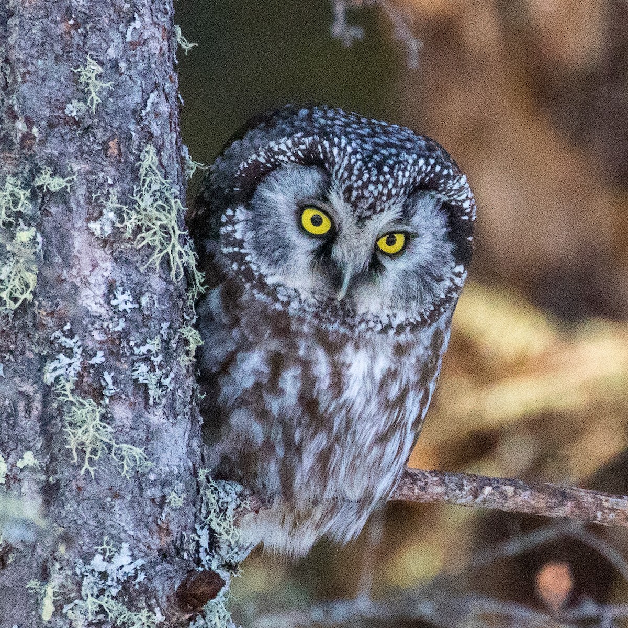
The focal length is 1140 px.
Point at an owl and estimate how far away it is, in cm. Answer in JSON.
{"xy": [325, 312], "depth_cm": 36.9}
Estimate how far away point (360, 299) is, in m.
0.368
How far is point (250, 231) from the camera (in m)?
0.365
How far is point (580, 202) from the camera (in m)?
0.544
